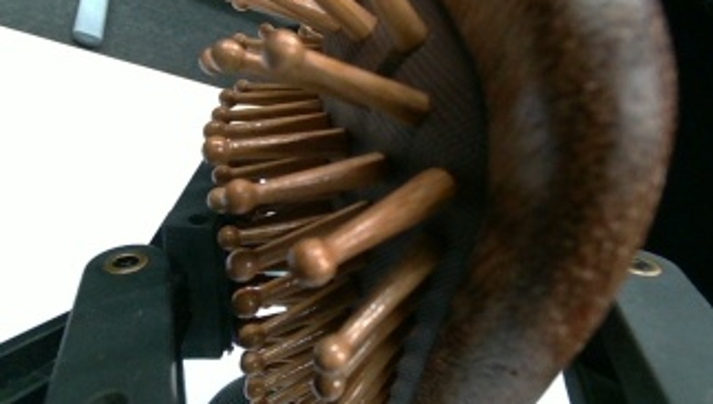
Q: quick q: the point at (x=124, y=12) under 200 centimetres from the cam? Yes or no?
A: yes
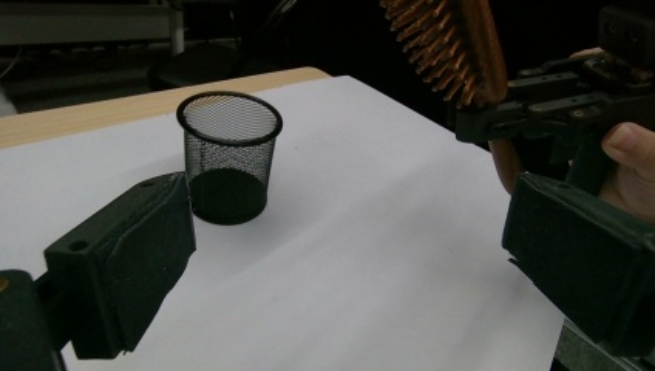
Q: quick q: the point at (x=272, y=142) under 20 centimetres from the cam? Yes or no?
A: no
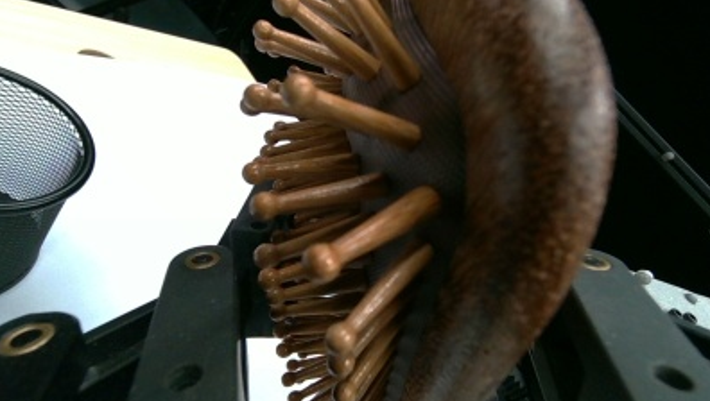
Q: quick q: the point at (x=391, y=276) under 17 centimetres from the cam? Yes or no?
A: yes
